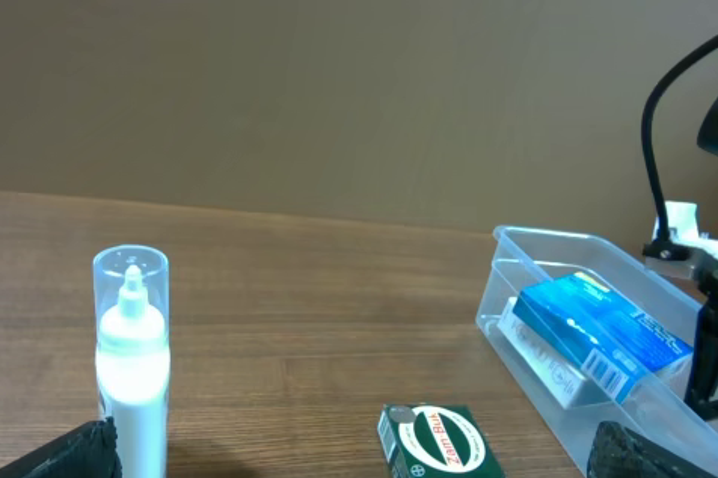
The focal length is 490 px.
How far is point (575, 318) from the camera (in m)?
0.359
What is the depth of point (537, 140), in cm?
64.6
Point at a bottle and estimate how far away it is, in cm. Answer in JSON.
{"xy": [133, 356], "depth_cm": 19.9}
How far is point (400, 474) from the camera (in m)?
0.292
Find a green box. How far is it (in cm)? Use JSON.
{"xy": [444, 468], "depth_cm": 28.6}
